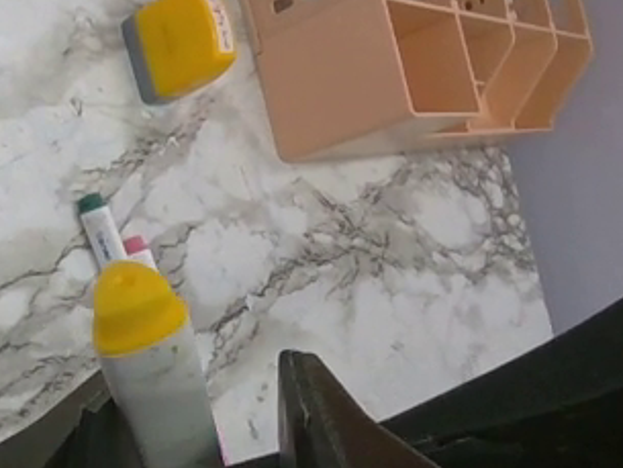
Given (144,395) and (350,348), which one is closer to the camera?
(144,395)

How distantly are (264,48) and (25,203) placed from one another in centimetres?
19.0

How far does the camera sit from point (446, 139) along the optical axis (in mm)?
555

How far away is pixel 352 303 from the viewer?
0.489 metres

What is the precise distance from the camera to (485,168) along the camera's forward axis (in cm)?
68.0

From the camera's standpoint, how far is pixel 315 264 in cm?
46.7

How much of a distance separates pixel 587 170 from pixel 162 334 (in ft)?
2.170

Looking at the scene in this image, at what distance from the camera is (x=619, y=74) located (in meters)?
0.685

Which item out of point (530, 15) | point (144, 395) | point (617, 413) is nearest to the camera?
point (144, 395)

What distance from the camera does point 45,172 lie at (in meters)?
0.334

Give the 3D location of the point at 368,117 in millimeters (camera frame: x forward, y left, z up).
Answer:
(426, -29, 60)

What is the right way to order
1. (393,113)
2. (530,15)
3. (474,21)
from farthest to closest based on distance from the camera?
(530,15) > (474,21) > (393,113)

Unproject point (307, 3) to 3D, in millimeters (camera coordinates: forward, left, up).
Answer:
(440, 3, 124)

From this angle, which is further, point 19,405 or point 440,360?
point 440,360

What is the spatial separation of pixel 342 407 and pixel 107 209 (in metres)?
0.247

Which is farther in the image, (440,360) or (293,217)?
(440,360)

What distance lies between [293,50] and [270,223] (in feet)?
0.318

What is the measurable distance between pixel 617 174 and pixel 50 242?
522 millimetres

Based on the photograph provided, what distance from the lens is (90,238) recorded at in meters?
0.339

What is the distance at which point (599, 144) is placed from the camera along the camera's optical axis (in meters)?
0.701

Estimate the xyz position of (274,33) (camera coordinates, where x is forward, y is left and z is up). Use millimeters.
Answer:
(456, 21, 112)

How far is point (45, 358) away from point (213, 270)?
0.109m

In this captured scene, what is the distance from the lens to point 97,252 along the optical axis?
34.0 centimetres
